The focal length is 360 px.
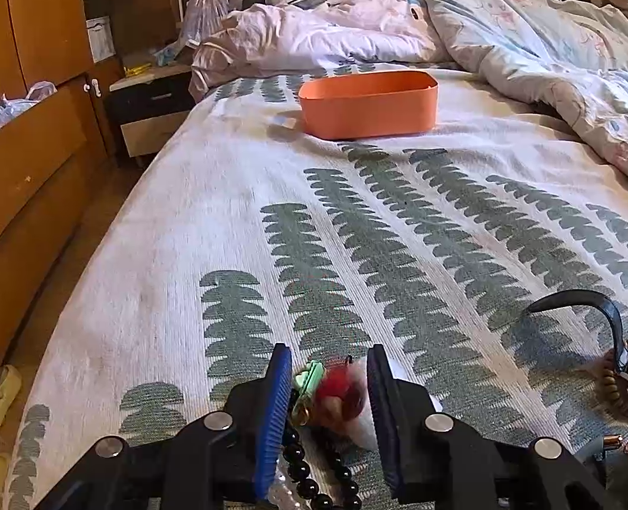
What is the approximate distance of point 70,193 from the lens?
3.212 feet

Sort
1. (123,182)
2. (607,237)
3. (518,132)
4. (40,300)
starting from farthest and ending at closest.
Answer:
1. (123,182)
2. (40,300)
3. (518,132)
4. (607,237)

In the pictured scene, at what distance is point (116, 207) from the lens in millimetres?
1277

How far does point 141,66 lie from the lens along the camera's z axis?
1427 millimetres

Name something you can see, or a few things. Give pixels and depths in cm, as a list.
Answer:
- orange tray (368, 103): 44.5 cm
- bed (226, 210): 35.5 cm

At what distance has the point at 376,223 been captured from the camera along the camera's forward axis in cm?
32.4

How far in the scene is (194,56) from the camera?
3.019 ft

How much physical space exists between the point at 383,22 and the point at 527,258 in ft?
3.16

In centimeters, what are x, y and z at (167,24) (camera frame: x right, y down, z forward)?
(-69.8, -109.4, 137.0)

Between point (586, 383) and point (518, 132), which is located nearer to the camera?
point (586, 383)

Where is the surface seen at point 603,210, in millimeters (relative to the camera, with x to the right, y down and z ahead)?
(308, -50, 295)

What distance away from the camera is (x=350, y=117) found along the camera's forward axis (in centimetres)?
46.3

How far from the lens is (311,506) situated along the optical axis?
0.423 ft

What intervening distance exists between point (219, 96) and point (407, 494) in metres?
0.91

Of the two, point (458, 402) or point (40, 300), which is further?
point (40, 300)

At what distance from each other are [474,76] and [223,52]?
665 mm

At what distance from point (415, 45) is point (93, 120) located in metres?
1.32

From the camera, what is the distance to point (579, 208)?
0.29 m
